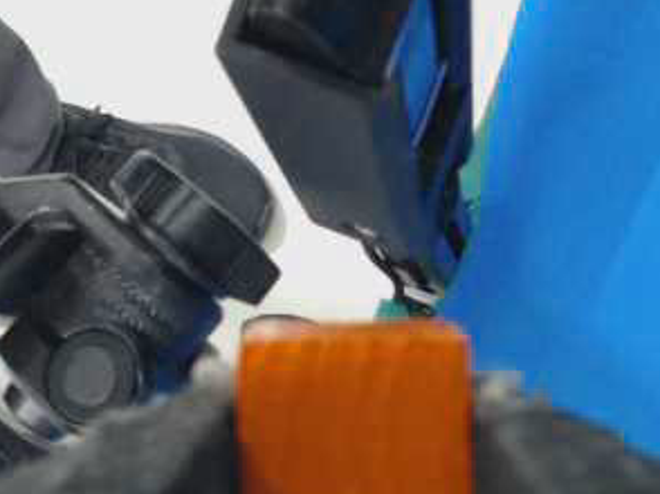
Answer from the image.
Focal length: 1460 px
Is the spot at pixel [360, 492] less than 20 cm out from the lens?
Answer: Yes.
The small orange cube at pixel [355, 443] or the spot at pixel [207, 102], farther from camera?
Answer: The spot at pixel [207, 102].
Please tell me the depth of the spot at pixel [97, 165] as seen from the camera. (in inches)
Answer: 56.5 in.
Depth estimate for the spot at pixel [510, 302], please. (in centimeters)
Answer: 44.6 cm.
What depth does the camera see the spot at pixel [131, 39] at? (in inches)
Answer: 58.7 in.
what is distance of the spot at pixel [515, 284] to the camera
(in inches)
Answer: 17.6 in.
